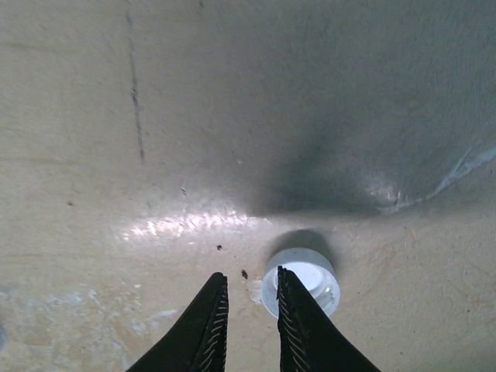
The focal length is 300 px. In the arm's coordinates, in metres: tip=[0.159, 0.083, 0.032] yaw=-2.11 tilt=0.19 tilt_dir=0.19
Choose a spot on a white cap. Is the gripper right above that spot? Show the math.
White cap: pixel (311, 266)
Where the gripper would land: (262, 236)
Gap right in the picture ~ 0.020 m
Gap up in the picture ~ -0.010 m
Picture right, in the arm's axes = (cos(yaw), sin(yaw)) = (cos(-2.11), sin(-2.11)) = (-0.513, -0.858)
Picture up, in the arm's axes = (-sin(yaw), cos(yaw)) = (0.858, -0.513)
Move = gap right * picture right + gap up * picture up = 0.020 * (-0.513, -0.858) + (-0.010) * (0.858, -0.513) = (-0.019, -0.012) m
Goal = tip + move = (0.159, 0.083) + (-0.019, -0.012) = (0.140, 0.071) m
Length of the move = sqrt((-0.019)**2 + (-0.012)**2) = 0.022 m
Lined up (within 0.02 m)? 0.022 >= 0.02, so no
